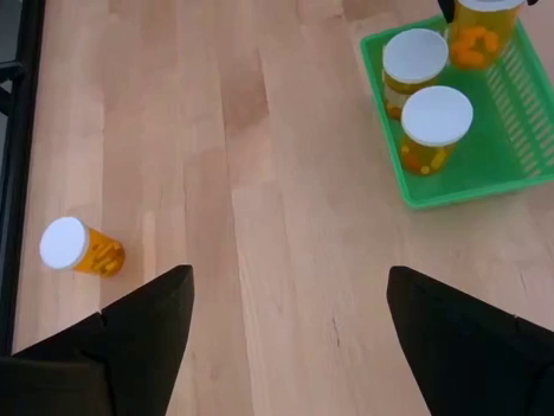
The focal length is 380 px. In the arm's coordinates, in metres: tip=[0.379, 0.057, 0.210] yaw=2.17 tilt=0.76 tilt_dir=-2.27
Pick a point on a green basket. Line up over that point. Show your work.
Green basket: pixel (517, 152)
Where the gripper would land: (325, 339)
Offset right in the picture ≈ 0.164 m
Offset up in the picture ≈ 0.137 m
Picture right, in the arm's axes = (cos(yaw), sin(yaw)) = (cos(2.17), sin(2.17)) = (-0.564, 0.826)
Picture up, in the arm's axes = (-sin(yaw), cos(yaw)) = (-0.826, -0.564)
Move = offset right · picture right + offset up · picture up = 0.164 · (-0.564, 0.826) + 0.137 · (-0.826, -0.564) = (-0.206, 0.058) m
Target = tip + move = (0.379, 0.057) + (-0.206, 0.058) = (0.173, 0.115) m
Distance to move = √((-0.206)² + 0.058²) = 0.214 m
Already lined up (within 0.02 m)? 0.214 ≥ 0.02, so no
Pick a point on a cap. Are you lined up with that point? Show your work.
Cap: pixel (65, 237)
Where the gripper would land: (325, 339)
Offset right in the picture ≈ -0.205 m
Offset up in the picture ≈ 0.081 m
Picture right, in the arm's axes = (cos(yaw), sin(yaw)) = (cos(2.17), sin(2.17)) = (-0.564, 0.826)
Picture up, in the arm's axes = (-sin(yaw), cos(yaw)) = (-0.826, -0.564)
Move = offset right · picture right + offset up · picture up = -0.205 · (-0.564, 0.826) + 0.081 · (-0.826, -0.564) = (0.049, -0.215) m
Target = tip + move = (0.379, 0.057) + (0.049, -0.215) = (0.428, -0.158) m
Distance to move = √(0.049² + (-0.215)²) = 0.221 m
Lined up (within 0.02 m)? 0.221 ≥ 0.02, so no
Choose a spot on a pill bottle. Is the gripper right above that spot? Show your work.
Pill bottle: pixel (438, 112)
Where the gripper would land: (325, 339)
Offset right in the picture ≈ 0.095 m
Offset up in the picture ≈ 0.146 m
Picture right, in the arm's axes = (cos(yaw), sin(yaw)) = (cos(2.17), sin(2.17)) = (-0.564, 0.826)
Picture up, in the arm's axes = (-sin(yaw), cos(yaw)) = (-0.826, -0.564)
Move = offset right · picture right + offset up · picture up = 0.095 · (-0.564, 0.826) + 0.146 · (-0.826, -0.564) = (-0.174, -0.004) m
Target = tip + move = (0.379, 0.057) + (-0.174, -0.004) = (0.205, 0.053) m
Distance to move = √((-0.174)² + (-0.004)²) = 0.174 m
Lined up (within 0.02 m)? 0.174 ≥ 0.02, so no
